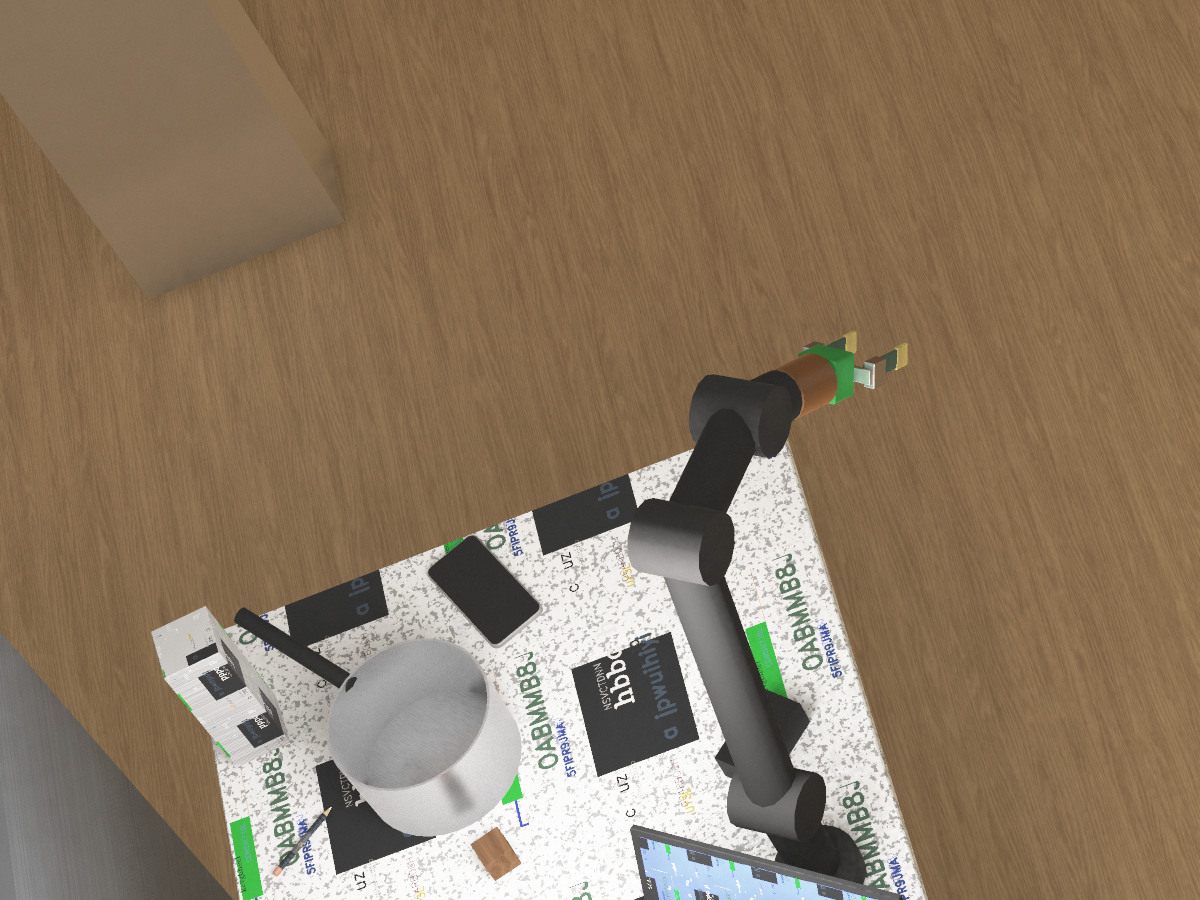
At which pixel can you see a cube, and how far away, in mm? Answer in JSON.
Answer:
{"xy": [496, 853], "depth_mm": 4393}

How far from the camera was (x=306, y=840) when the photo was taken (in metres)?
4.53

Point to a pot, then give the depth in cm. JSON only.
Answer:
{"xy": [414, 730], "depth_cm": 456.7}

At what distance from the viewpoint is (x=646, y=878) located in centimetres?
419.6

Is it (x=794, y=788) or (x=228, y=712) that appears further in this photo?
(x=228, y=712)

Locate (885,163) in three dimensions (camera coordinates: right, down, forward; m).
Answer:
(0.413, -0.415, 5.641)

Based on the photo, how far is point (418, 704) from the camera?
4.59 metres

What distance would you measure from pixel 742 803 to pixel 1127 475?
1262mm

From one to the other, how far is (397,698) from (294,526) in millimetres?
1093

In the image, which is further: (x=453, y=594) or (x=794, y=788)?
(x=453, y=594)

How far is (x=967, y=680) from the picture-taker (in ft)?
16.75

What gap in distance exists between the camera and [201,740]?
215.29 inches

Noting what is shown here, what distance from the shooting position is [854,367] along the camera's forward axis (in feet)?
13.45

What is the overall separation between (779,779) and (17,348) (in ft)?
7.46

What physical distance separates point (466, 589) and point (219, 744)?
1.136 feet

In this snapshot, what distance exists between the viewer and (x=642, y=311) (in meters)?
5.64

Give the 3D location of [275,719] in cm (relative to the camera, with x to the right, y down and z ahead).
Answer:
(-38.3, 31.8, 459.7)

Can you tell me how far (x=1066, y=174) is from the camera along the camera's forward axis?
551.9 centimetres

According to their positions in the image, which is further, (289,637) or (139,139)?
(139,139)
